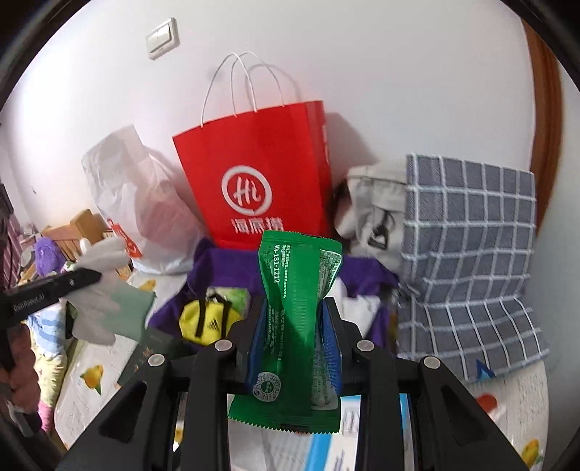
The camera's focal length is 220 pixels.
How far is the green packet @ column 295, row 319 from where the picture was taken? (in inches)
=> 4.1 in
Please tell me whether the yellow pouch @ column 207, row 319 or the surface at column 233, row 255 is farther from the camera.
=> The surface at column 233, row 255
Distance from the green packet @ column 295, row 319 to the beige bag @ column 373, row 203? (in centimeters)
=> 26.3 cm
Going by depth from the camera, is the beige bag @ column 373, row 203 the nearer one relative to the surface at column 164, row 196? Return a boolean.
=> True
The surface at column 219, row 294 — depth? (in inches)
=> 13.6 in
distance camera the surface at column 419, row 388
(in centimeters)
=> 5.7 cm
